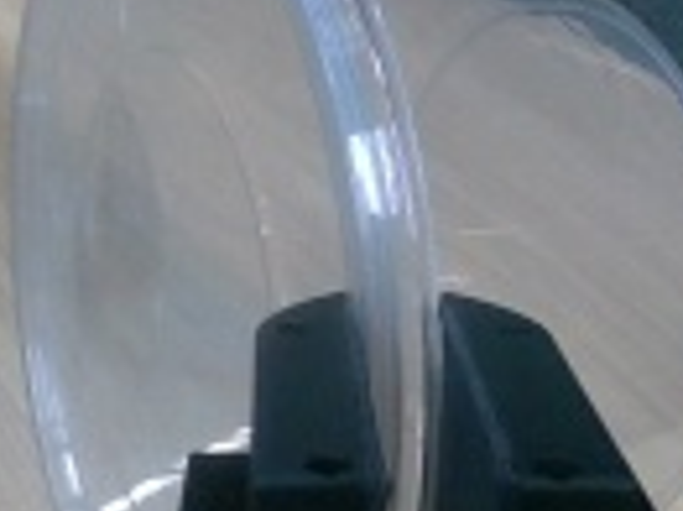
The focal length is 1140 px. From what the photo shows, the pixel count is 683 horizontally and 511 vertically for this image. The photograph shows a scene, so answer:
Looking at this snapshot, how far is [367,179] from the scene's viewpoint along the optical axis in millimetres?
99

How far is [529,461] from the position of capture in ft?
0.26

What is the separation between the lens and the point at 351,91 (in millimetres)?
100

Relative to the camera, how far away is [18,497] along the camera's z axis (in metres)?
0.28

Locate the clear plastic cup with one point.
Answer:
[351, 242]

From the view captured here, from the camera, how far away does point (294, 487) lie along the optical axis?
0.254ft

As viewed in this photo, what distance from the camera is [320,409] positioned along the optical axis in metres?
0.09
